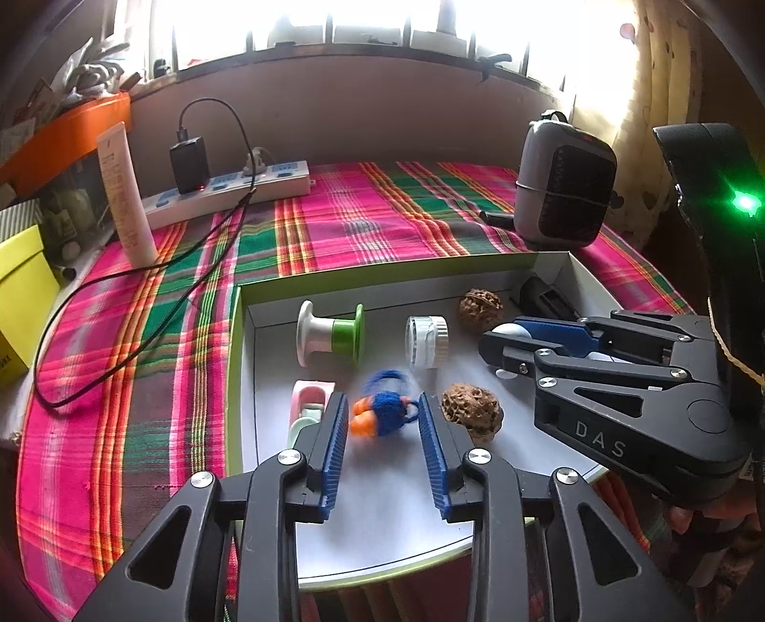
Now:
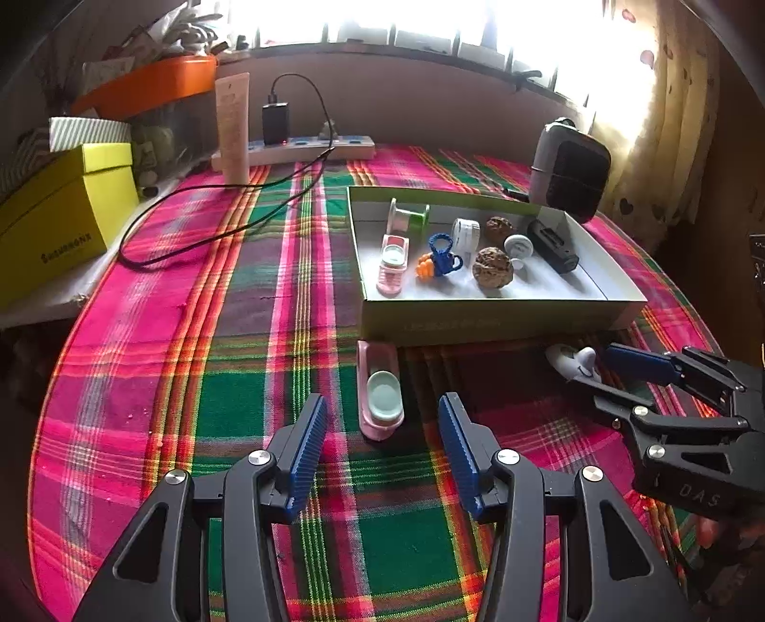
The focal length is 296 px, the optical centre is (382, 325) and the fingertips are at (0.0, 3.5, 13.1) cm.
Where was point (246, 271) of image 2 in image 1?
[137, 437]
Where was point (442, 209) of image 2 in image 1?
[390, 291]
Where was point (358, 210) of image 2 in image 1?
[263, 314]
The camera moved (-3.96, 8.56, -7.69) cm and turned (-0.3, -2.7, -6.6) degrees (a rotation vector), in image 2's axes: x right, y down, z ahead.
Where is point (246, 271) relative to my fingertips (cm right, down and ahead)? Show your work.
In image 1: (137, 437)
Lens distortion: too large to triangulate
Depth by eye ≈ 19.8 cm
Right of the camera ≈ -10.0 cm
Down from the camera ≈ -3.9 cm
Offset = (right, down, depth) - fingertips = (-10.0, -3.9, 19.8) - (0.0, 3.5, 13.1) = (-10.0, -7.4, 6.7) cm
Would the fingertips close on that exact spot? no
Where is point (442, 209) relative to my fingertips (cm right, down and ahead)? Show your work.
In image 1: (390, 291)
Lens distortion: too large to triangulate
Depth by eye ≈ 25.6 cm
Right of the camera ≈ 5.5 cm
Down from the camera ≈ -10.7 cm
Offset = (right, down, depth) - fingertips = (5.5, -10.7, 25.6) - (0.0, 3.5, 13.1) = (5.5, -14.2, 12.5) cm
Would the fingertips close on that exact spot? no
